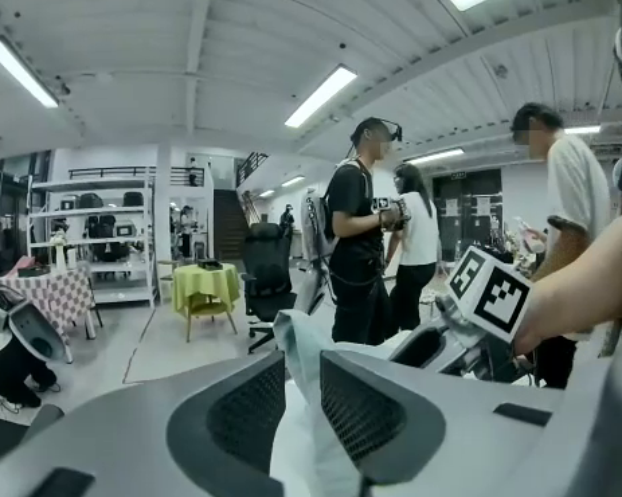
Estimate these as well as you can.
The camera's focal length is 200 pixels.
How far is the point at (306, 110) from me, looking through this camera? 205.9 centimetres
How far is the point at (360, 331) from me, looking through this camera? 111.1 centimetres
How far is the point at (349, 281) from me, looking through this camera? 106.4 centimetres
